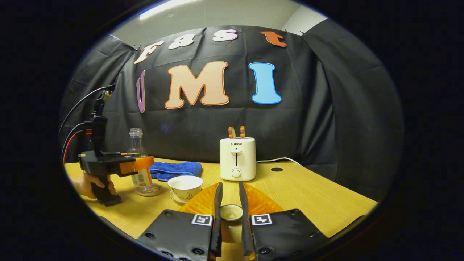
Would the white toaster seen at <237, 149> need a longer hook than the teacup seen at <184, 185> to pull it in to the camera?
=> yes
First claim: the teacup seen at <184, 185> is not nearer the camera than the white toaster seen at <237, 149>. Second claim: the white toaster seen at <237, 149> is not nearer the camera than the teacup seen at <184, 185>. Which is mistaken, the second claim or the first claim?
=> the first claim
